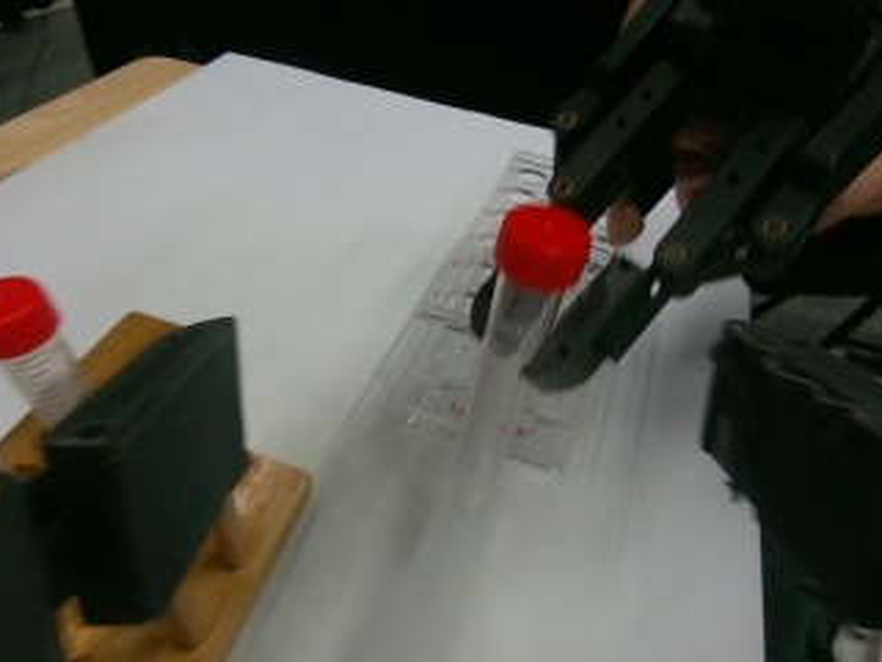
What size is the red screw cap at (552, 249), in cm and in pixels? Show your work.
Actual size: about 2.0 cm
Opposite edges: (499, 235), (587, 258)
Apparent size = sqrt((587 - 499)^2 + (258 - 235)^2) = 91 px
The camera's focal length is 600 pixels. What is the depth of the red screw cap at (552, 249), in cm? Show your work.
Depth = focal length * actual size / apparent size = 600 * 2.0 / 91 = 13.2 cm
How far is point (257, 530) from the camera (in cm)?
23.3
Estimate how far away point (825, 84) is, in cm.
14.2
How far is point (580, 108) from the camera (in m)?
0.17
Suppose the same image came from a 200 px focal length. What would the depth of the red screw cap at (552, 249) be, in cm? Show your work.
Depth = focal length * actual size / apparent size = 200 * 2.0 / 91 = 4.4 cm
